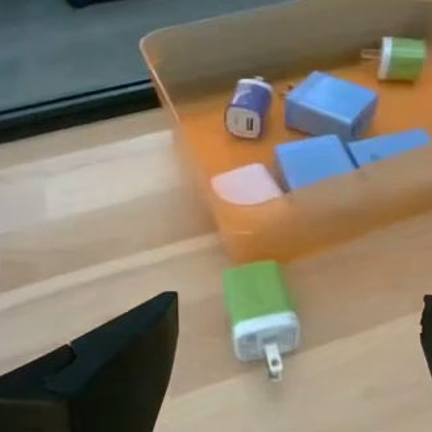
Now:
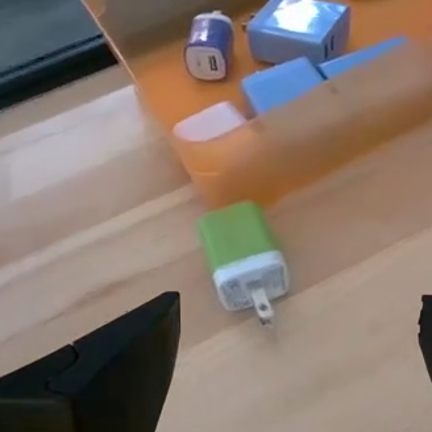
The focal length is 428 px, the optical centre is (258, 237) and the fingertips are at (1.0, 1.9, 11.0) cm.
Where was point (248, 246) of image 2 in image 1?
[267, 305]
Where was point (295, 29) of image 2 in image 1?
[328, 107]
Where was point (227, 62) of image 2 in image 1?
[262, 124]
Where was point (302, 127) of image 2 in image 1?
[329, 203]
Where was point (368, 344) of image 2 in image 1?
[366, 409]
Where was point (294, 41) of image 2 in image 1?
[326, 117]
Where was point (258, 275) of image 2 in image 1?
[274, 333]
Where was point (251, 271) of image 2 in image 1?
[269, 328]
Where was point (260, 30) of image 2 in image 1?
[296, 102]
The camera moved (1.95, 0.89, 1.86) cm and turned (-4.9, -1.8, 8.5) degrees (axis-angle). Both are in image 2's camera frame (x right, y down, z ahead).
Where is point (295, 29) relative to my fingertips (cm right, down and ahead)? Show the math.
Match in image 1: (328, 107)
Lens distortion: small
With the camera's turn undone = (328, 107) rotated by (4.9, 1.8, -8.5) degrees = (321, 55)
Disparity in x = 321 - 295 = 26 px
Pixels from centre = 321 - 258 = 63 px
Depth = (focal length × move right - pixels from centre × move ahead) / disparity = (428 × 1.95 - 63 × 1.86) / 26 = (834.6 - 117.18) / 26 = 717.42 / 26 = 27.6 cm
Right of the camera = (x - centre x) × depth / focal length = (295 - 258) × 27.6 / 428 = 2.4 cm
Down from the camera = (y - centre y) × depth / focal length = (29 - 237) × 27.6 / 428 = -13.4 cm
From the fingertips = (right, down, depth) - fingertips = (2.4, -13.4, 27.6) - (1.0, 1.9, 11.0) = (1.4, -15.3, 16.6) cm
Between the fingers? no
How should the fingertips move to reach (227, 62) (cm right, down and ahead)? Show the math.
Match in image 1: (262, 124)
Lens distortion: small
With the camera's turn undone = (262, 124) rotated by (4.9, 1.8, -8.5) degrees = (256, 84)
Disparity in x = 256 - 227 = 29 px
Pixels from centre = 256 - 258 = -2 px
Depth = (focal length × move right - pixels from centre × move ahead) / disparity = (428 × 1.95 - (-2) × 1.86) / 29 = (834.6 - (-3.72)) / 29 = 838.32 / 29 = 28.9 cm
Right of the camera = (x - centre x) × depth / focal length = (227 - 258) × 28.9 / 428 = -2.1 cm
Down from the camera = (y - centre y) × depth / focal length = (62 - 237) × 28.9 / 428 = -11.8 cm
From the fingertips = (right, down, depth) - fingertips = (-2.1, -11.8, 28.9) - (1.0, 1.9, 11.0) = (-3.1, -13.7, 17.9) cm
Between the fingers? no
